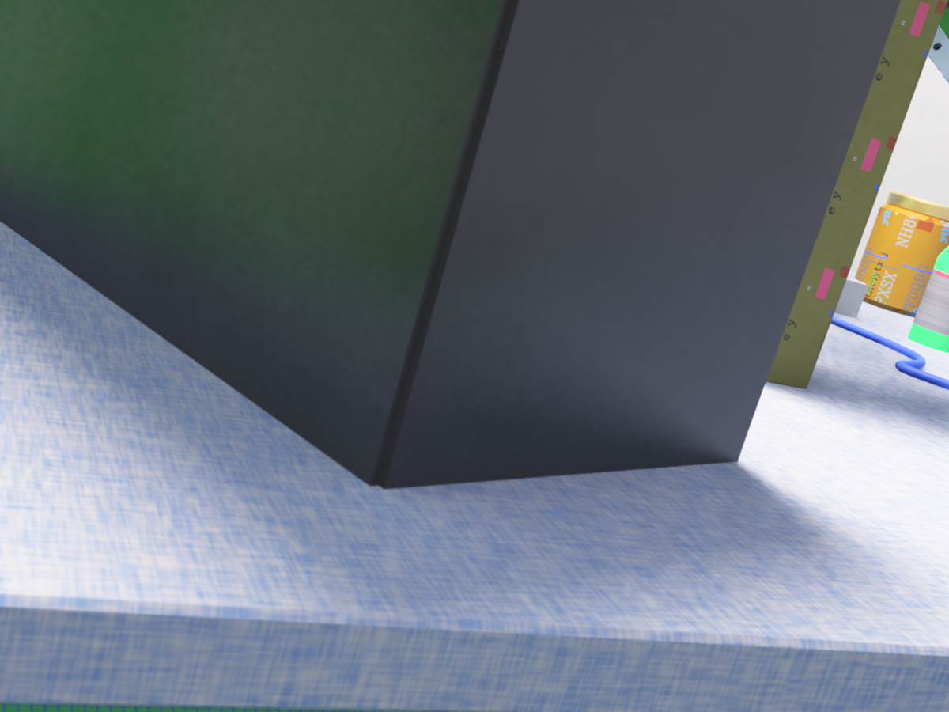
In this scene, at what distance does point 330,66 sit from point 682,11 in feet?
0.38

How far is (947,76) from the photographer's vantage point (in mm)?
737

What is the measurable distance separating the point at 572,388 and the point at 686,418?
3.09 inches

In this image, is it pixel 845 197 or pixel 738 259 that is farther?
pixel 845 197

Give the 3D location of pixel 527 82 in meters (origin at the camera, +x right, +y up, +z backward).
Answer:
(0.015, 0.081, -0.345)

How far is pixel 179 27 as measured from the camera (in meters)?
0.45

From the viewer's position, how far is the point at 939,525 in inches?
19.91

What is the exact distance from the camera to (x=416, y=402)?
0.36 m

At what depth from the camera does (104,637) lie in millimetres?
261

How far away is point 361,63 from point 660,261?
0.421 feet

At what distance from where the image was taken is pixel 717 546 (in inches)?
15.87

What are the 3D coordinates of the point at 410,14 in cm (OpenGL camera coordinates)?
(-1.9, 10.4, -35.9)

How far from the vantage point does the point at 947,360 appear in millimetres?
1021

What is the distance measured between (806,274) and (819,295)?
0.02 metres

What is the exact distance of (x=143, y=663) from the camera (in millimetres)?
266

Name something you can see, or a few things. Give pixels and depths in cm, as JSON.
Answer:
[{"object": "jar", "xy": [903, 252], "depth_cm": 125.5}]

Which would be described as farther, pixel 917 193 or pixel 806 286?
pixel 917 193

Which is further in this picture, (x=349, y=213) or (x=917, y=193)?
(x=917, y=193)
